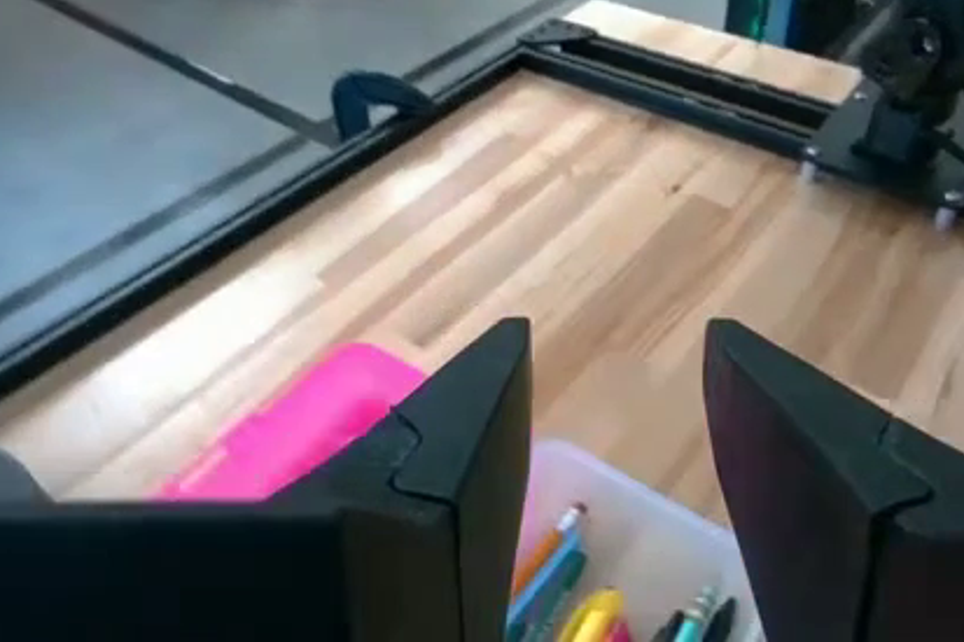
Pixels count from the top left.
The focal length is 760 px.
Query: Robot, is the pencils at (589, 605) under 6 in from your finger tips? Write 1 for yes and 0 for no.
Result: 0
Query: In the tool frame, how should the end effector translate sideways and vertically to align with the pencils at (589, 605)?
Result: right by 0.1 in and down by 9.1 in
